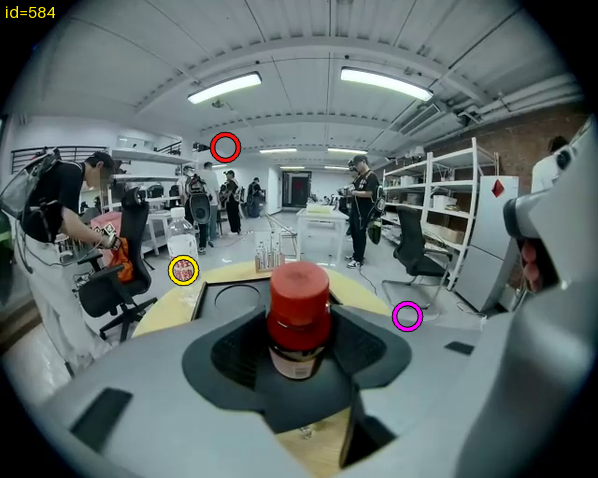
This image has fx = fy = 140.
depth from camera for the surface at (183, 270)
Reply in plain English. It's roughly 0.26 m from the lens.
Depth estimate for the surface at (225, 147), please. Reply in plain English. Estimated at 4.08 m.
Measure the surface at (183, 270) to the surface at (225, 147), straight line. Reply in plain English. The distance is about 5.52 m.
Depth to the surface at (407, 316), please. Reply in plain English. Approximately 1.07 m.
